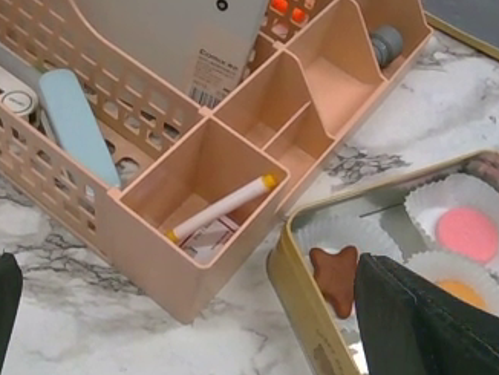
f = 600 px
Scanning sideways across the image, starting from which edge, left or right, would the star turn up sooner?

right

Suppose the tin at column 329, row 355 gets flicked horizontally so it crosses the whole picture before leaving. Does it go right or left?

left

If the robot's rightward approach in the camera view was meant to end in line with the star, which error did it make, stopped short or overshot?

stopped short

